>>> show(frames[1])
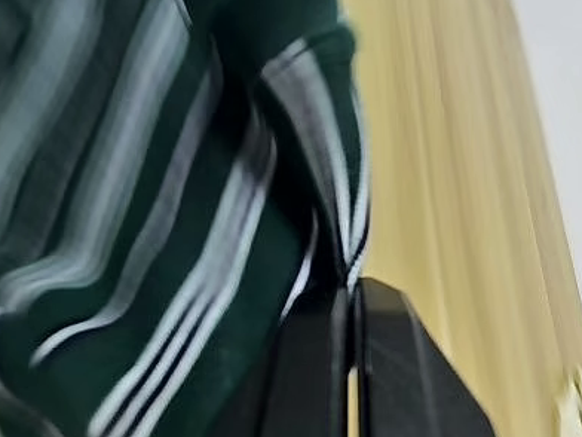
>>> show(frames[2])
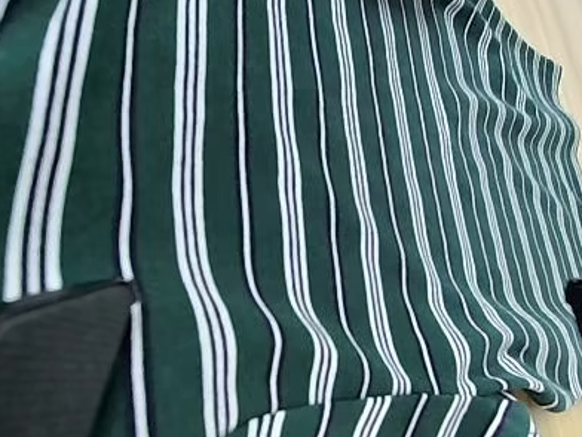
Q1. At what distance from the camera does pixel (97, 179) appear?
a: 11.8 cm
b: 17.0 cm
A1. a

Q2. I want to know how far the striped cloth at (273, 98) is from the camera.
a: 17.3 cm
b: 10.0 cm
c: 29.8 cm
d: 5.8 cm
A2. a

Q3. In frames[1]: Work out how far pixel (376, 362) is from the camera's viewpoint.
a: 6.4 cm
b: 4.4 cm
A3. a

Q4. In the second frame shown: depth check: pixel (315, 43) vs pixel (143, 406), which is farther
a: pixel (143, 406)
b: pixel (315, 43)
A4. b

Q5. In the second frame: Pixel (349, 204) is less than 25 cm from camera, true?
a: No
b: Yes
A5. b

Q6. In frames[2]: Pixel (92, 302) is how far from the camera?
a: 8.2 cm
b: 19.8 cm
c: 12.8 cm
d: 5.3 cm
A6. a

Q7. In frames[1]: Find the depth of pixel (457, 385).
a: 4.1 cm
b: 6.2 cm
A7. b

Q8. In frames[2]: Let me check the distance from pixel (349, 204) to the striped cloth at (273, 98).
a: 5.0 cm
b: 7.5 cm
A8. a

